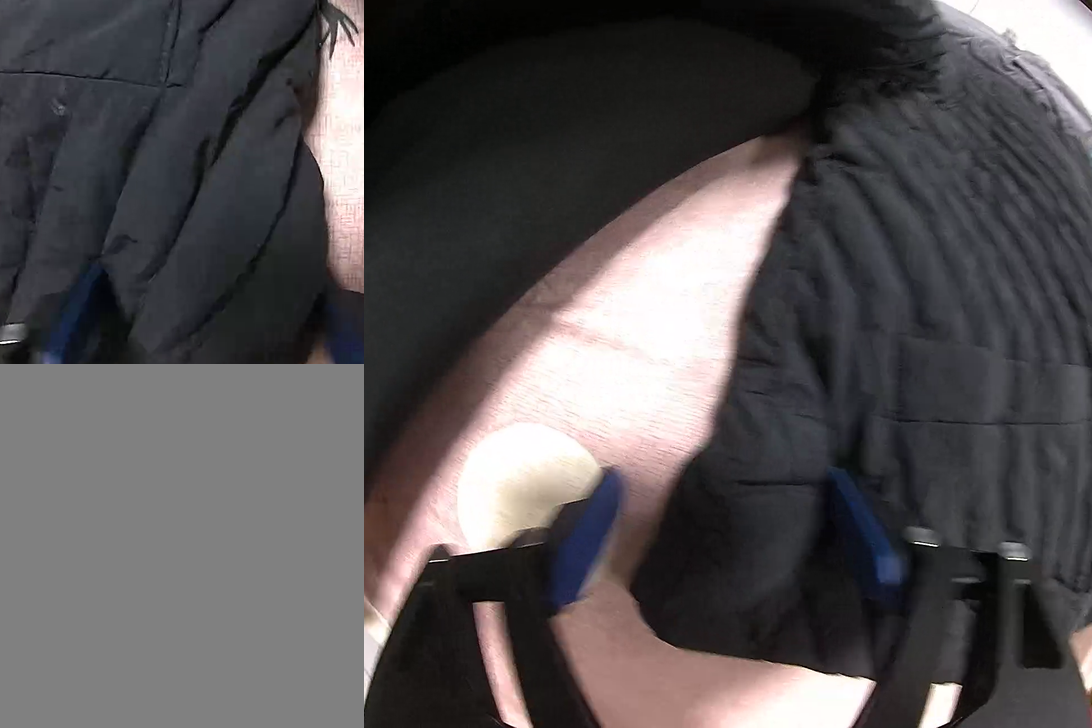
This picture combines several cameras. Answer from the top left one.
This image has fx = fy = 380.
Input: How far is point column 165, row 65 from where the picture was taken?
1: 101 mm 2: 190 mm 3: 358 mm
Output: 1
Input: Please report the distance between the lens and point column 108, row 233.
1: 106 mm 2: 164 mm
Output: 1
Input: Which one's nearer, point column 305, row 223 or point column 13, row 350?
1: point column 305, row 223 2: point column 13, row 350
Output: 2
Input: What's the camera depth reading for the black quilted jacket at pixel column 60, row 59?
1: 56 mm 2: 109 mm 3: 15 mm 4: 29 mm
Output: 2
